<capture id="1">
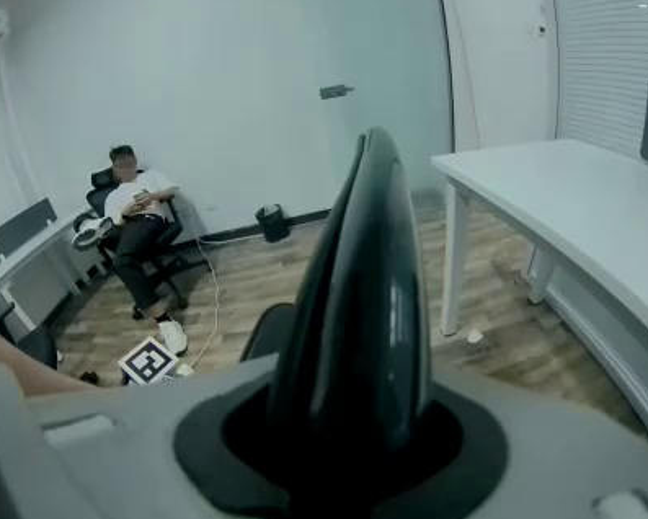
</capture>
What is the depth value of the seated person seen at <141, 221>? 1.38 meters
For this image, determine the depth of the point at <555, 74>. 0.51 meters
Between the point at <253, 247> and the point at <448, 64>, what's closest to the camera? the point at <448, 64>
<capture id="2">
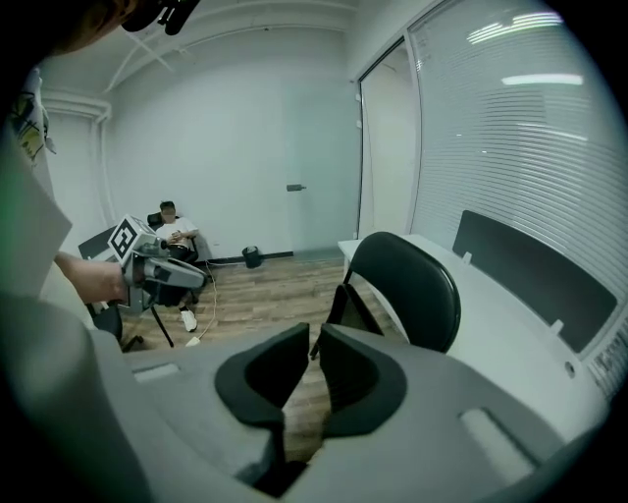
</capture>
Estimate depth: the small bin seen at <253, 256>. 1.96 meters
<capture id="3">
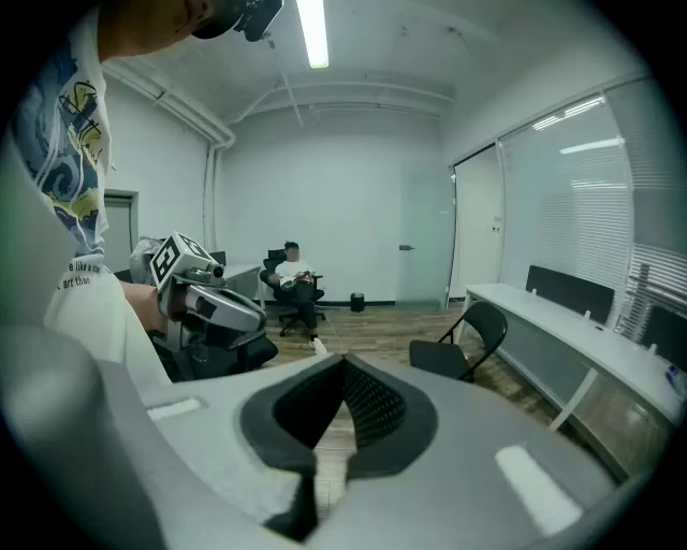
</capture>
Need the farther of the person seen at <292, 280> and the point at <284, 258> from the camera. the point at <284, 258>
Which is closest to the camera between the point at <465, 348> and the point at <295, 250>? the point at <465, 348>
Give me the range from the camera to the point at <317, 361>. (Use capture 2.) 0.89 meters
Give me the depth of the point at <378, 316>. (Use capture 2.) 1.20 meters
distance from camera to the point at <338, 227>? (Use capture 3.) 2.37 meters
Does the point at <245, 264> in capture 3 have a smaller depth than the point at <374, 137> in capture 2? nope
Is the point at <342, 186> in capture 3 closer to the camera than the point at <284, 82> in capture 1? nope
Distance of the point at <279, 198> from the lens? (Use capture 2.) 1.76 meters
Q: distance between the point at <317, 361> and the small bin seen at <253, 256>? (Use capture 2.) 1.53 meters
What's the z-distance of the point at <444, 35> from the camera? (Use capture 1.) 1.10 meters
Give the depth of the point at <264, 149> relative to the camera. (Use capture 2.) 1.48 meters
